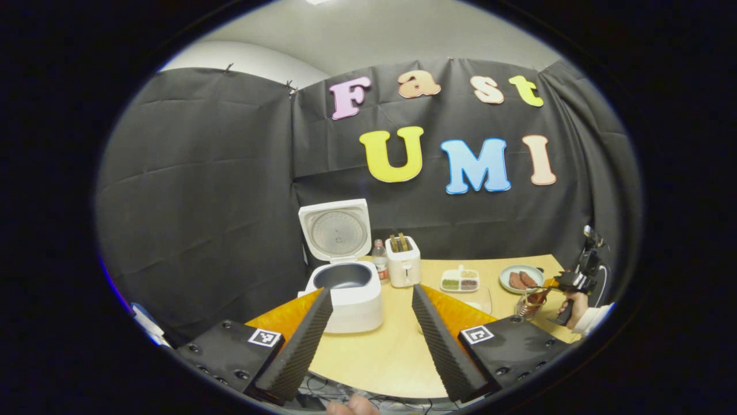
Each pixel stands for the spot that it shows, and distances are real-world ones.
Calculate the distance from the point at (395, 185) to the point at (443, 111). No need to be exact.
0.59 meters
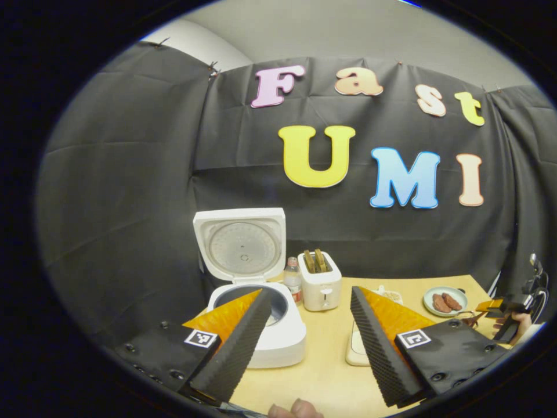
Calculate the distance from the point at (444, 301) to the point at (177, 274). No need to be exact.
1.35 meters
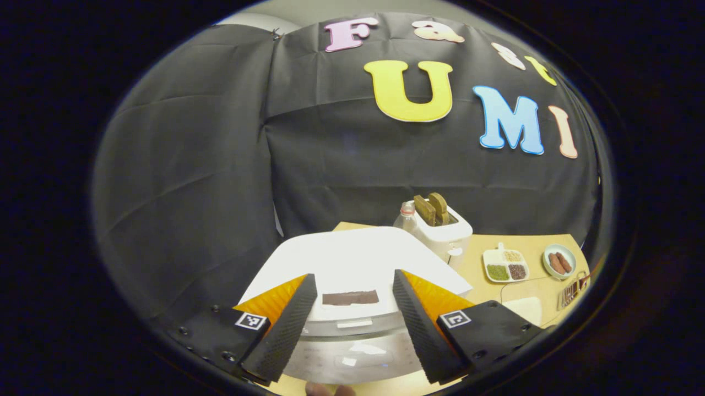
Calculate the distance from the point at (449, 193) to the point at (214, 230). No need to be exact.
1.01 meters
